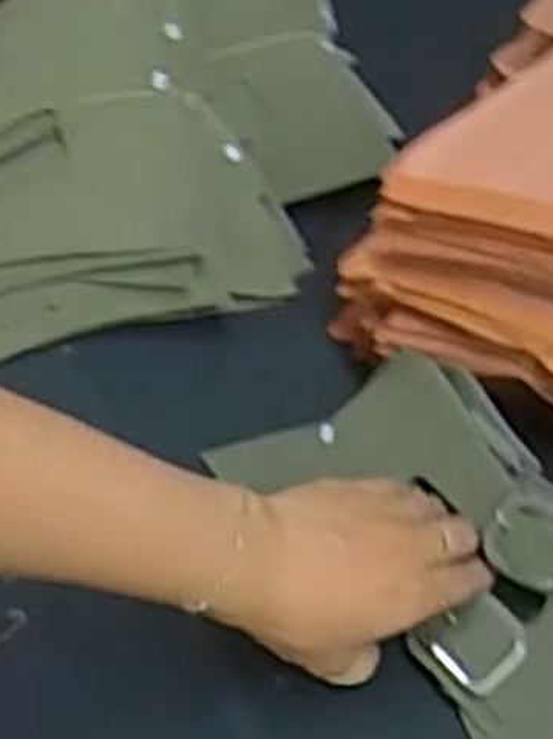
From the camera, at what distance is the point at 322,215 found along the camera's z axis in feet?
2.215

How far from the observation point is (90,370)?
656 mm

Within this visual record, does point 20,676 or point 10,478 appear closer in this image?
point 10,478

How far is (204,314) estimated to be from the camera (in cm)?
64.8

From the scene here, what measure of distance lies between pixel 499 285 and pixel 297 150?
0.180 metres

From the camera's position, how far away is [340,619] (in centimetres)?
50.5

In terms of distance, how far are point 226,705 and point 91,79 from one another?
313 millimetres

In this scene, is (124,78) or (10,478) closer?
(10,478)

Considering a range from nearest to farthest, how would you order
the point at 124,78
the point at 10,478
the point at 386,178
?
1. the point at 10,478
2. the point at 386,178
3. the point at 124,78

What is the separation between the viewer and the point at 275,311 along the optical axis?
0.666m

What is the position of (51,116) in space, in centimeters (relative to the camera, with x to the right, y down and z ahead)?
(-11.3, -12.7, 62.5)

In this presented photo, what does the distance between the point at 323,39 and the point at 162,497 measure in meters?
0.339

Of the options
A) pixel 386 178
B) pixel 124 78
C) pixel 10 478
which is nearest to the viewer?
pixel 10 478

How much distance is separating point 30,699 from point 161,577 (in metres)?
0.165

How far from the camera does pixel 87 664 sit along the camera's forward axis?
58.7cm

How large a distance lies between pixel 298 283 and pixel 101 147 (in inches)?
4.96

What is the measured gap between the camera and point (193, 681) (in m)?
0.587

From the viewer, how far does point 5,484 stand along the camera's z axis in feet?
1.322

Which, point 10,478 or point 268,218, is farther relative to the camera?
point 268,218

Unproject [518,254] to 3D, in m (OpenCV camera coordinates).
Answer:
(0.106, -0.050, 0.536)

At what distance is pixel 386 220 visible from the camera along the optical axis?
550mm

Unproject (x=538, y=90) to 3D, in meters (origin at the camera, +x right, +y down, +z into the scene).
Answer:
(0.120, -0.128, 0.564)

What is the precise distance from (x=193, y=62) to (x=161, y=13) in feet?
0.097
